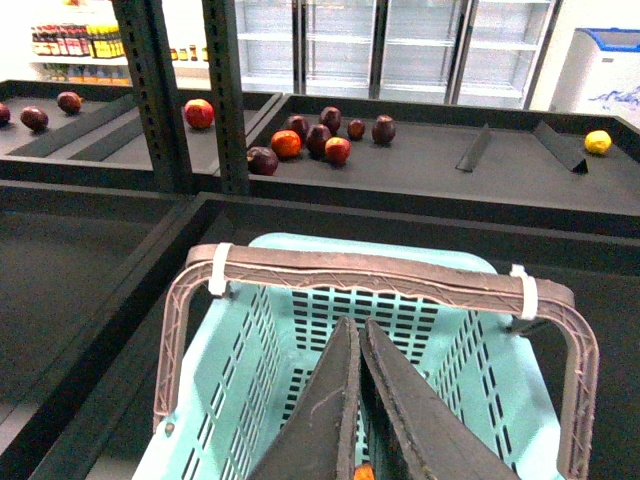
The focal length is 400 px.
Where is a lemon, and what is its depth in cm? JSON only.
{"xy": [598, 140], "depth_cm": 124.1}
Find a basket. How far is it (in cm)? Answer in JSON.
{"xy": [250, 360], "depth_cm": 42.9}
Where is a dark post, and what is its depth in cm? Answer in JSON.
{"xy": [141, 17], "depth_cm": 67.2}
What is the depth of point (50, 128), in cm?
134.3
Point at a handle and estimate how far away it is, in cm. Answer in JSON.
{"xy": [296, 270], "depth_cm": 26.2}
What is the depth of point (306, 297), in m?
0.520
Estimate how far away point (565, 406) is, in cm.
25.0
